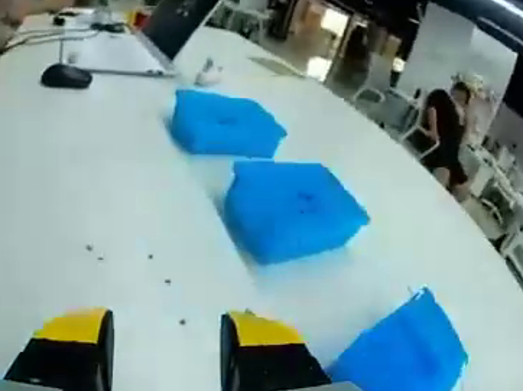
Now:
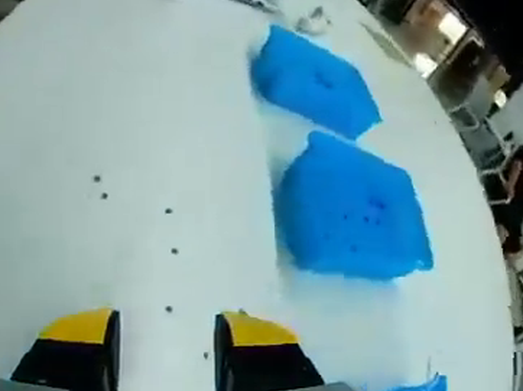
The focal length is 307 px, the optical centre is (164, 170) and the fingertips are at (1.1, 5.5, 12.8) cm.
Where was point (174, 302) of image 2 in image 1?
[183, 315]
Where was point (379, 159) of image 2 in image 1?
[296, 163]
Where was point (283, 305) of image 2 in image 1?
[262, 293]
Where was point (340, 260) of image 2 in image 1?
[292, 248]
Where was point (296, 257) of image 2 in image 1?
[257, 256]
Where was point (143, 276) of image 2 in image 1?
[149, 305]
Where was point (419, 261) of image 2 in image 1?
[358, 222]
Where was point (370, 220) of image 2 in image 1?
[305, 211]
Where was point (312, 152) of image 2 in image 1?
[240, 178]
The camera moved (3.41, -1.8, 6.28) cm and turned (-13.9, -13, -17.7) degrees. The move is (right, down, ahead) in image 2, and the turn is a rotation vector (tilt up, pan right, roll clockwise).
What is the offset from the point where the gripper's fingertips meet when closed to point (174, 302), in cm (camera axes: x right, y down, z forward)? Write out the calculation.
Match in image 1: (183, 315)
Lens distortion: too large to triangulate
Estimated depth ≈ 19.4 cm
Right of the camera ≈ 0.6 cm
Down from the camera ≈ 8.9 cm
Offset = (right, down, depth) - fingertips = (0.6, 8.9, 19.4) - (1.1, 5.5, 12.8) = (-0.5, 3.4, 6.6) cm
Between the fingers? no
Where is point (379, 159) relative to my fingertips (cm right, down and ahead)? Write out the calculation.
Match in image 1: (296, 163)
Lens distortion: too large to triangulate
Estimated depth ≈ 27.0 cm
Right of the camera ≈ 22.9 cm
Down from the camera ≈ -1.2 cm
Offset = (right, down, depth) - fingertips = (22.9, -1.2, 27.0) - (1.1, 5.5, 12.8) = (21.8, -6.7, 14.2) cm
Between the fingers? no
